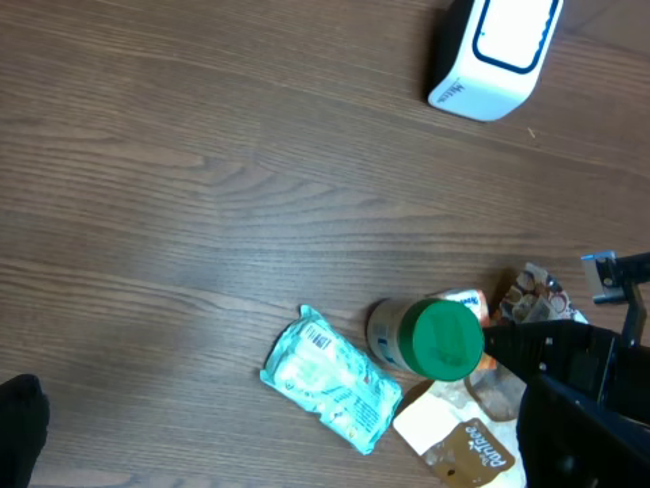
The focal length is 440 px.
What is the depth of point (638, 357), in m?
0.322
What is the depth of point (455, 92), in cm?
44.1
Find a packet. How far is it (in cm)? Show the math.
Location: (318, 370)
Edges: (280, 339), (390, 419)
Span in pixels = sqrt((390 - 280)^2 + (419 - 339)^2) = 136 px
Physical span: about 12.0 cm
Distance = focal length * physical span / span in pixels = 440 * 12.0 / 136 = 38.8 cm
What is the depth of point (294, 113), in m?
0.437
